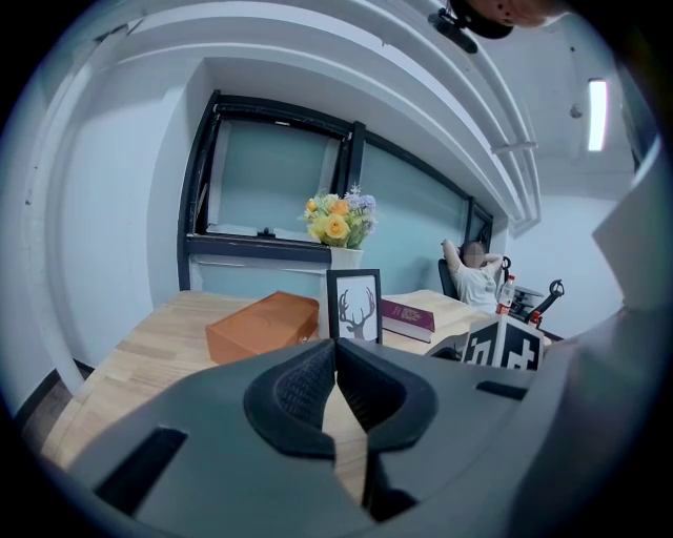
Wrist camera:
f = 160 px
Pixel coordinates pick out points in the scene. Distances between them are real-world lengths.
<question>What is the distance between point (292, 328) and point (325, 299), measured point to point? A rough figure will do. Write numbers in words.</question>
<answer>ten centimetres</answer>
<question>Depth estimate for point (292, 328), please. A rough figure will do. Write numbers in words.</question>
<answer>thirty centimetres</answer>
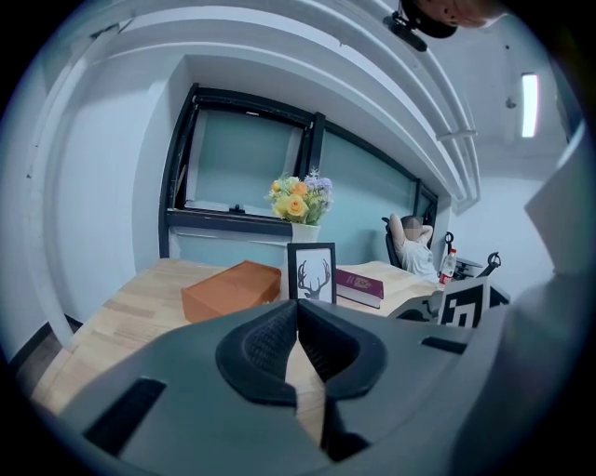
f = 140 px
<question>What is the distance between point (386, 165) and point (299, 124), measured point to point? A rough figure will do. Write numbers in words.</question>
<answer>one hundred eleven centimetres</answer>
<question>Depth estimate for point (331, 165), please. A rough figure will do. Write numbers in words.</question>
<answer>one hundred nine centimetres</answer>
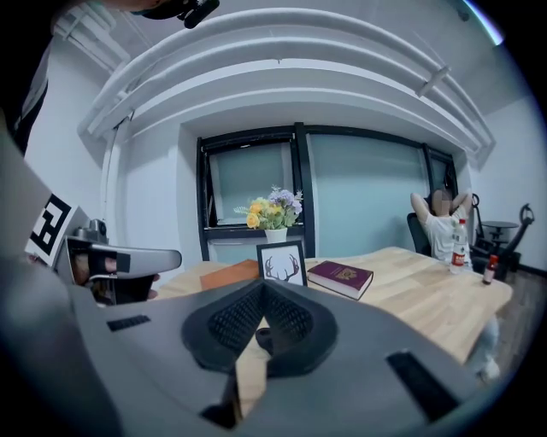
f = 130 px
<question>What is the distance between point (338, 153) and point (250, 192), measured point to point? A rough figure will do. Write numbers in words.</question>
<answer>ninety-one centimetres</answer>
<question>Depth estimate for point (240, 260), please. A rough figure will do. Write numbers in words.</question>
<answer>one hundred thirteen centimetres</answer>
